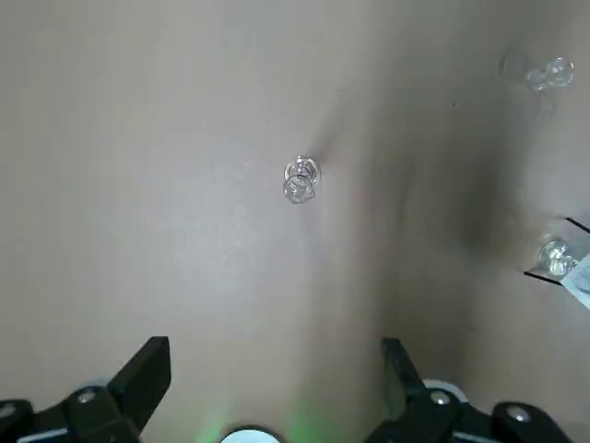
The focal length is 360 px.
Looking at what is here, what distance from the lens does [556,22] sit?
0.54 meters

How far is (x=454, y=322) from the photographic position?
651 millimetres

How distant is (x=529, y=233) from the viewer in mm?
614

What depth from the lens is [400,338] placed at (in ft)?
2.17

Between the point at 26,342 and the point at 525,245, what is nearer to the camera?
the point at 525,245

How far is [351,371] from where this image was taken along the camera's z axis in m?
0.68

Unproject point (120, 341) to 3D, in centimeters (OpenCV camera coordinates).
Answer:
(-33.5, 21.9, 67.5)

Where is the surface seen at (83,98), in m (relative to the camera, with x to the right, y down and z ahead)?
(-0.351, -0.211, 0.584)

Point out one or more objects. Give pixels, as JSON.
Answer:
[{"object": "cylinder", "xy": [300, 181]}]

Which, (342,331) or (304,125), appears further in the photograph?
(342,331)

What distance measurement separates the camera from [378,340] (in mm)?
662

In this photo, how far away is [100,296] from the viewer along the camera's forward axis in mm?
657

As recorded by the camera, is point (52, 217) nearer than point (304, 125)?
No

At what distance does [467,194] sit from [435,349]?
0.29 meters

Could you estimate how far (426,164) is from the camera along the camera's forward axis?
59.4cm

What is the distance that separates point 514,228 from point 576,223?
103mm

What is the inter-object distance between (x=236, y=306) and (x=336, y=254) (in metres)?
0.21

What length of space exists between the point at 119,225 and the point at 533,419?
0.66 m
